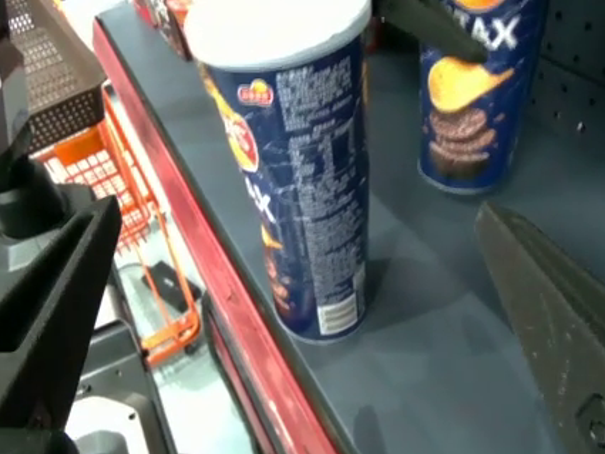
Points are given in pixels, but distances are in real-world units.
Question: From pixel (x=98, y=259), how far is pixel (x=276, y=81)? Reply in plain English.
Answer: In the real scene, pixel (x=98, y=259) and pixel (x=276, y=81) are separated by 9.1 centimeters, point to point.

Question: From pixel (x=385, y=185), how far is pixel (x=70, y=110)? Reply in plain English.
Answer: In the real scene, pixel (x=385, y=185) and pixel (x=70, y=110) are separated by 53.2 centimeters, point to point.

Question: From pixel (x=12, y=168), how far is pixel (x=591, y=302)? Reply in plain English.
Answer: In the real scene, pixel (x=12, y=168) and pixel (x=591, y=302) are separated by 54.2 centimeters, point to point.

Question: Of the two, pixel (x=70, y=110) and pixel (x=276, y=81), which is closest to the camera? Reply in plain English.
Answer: Out of pixel (x=70, y=110) and pixel (x=276, y=81), closest to the camera is pixel (x=276, y=81).

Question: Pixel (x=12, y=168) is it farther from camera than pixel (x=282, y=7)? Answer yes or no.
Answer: yes

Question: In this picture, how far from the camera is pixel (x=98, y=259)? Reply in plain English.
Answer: In camera coordinates, pixel (x=98, y=259) has a depth of 10.4 centimeters.

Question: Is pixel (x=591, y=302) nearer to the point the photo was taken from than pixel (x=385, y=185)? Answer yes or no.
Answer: yes

